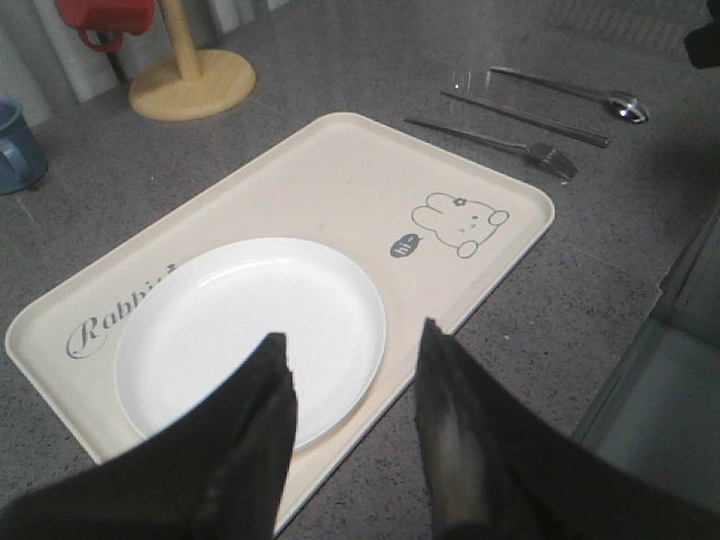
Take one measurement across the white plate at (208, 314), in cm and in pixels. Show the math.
Real size ≈ 18.1 cm
Opposite edges: (124, 330), (383, 350)
Apparent size = √((383 - 124)² + (350 - 330)²) = 260 px
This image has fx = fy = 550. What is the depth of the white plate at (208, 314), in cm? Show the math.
Depth = focal length × real size / apparent size = 550 × 18.1 / 260 = 38.3 cm
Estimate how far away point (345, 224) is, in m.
0.476
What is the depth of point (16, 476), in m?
0.335
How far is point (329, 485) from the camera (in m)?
0.322
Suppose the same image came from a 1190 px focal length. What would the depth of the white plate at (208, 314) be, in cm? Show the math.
Depth = focal length × real size / apparent size = 1190 × 18.1 / 260 = 82.8 cm
